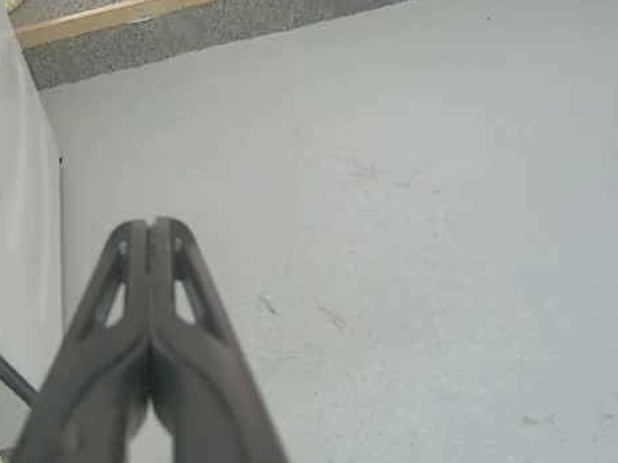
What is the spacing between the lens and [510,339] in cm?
55.6

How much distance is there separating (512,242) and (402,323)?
128 millimetres

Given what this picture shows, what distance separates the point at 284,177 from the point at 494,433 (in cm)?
30.2

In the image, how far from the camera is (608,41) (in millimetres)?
817

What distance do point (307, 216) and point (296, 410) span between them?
0.20 metres

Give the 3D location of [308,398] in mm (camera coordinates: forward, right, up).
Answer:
(531, -3, -125)

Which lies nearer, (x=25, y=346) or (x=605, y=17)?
(x=25, y=346)

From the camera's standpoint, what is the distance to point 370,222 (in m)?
0.64

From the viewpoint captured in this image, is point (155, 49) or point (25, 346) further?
point (155, 49)

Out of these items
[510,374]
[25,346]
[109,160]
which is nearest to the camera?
[25,346]

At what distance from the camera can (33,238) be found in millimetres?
504

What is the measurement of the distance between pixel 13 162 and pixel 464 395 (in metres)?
0.38

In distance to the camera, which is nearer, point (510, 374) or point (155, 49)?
point (510, 374)

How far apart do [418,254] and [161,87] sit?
383 millimetres

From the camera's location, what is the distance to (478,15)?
87.4 centimetres

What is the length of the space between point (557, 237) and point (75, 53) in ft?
1.84

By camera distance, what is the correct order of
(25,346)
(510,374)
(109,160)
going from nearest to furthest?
(25,346) → (510,374) → (109,160)

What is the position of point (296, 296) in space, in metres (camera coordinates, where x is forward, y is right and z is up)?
(0.593, -0.013, -0.054)

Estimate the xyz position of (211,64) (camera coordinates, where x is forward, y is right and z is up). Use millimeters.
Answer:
(829, -123, 216)

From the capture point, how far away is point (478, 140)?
713 mm

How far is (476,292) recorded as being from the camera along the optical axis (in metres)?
0.59

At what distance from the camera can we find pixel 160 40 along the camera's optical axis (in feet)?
2.70

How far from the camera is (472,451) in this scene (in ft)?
1.64
